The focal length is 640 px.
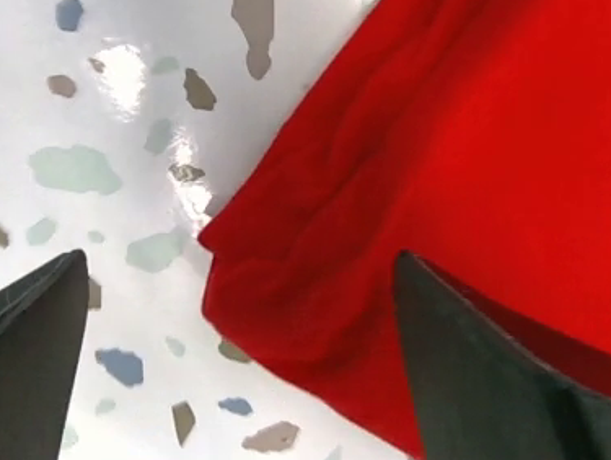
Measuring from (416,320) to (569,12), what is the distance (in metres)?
0.091

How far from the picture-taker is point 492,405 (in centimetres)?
9.6

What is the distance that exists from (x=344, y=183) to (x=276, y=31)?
0.048 meters

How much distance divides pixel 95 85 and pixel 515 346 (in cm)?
13.7

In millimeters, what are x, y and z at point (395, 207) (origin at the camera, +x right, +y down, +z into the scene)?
(25, -6, 184)

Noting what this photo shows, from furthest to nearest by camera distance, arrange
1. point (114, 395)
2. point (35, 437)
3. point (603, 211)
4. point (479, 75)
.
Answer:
point (114, 395)
point (603, 211)
point (479, 75)
point (35, 437)

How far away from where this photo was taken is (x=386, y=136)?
0.183 m

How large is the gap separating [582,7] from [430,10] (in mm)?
37

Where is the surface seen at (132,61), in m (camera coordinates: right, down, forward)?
(-0.049, -0.048, 0.177)

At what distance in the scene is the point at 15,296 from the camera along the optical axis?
11.0 centimetres

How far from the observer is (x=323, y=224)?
0.625 ft

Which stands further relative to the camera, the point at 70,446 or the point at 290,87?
the point at 70,446

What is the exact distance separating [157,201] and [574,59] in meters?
0.123

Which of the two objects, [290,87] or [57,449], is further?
[290,87]

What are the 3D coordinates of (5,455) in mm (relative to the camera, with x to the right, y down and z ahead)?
(-47, 35, 97)

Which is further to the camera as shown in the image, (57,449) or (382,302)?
(382,302)

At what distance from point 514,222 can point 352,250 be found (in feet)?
0.156

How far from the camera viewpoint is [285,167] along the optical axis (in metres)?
0.187

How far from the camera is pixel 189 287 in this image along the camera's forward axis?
207 mm

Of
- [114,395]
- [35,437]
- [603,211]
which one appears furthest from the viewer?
[114,395]

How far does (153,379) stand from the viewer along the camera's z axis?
220mm

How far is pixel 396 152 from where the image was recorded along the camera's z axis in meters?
0.181

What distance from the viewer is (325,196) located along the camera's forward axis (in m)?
0.190
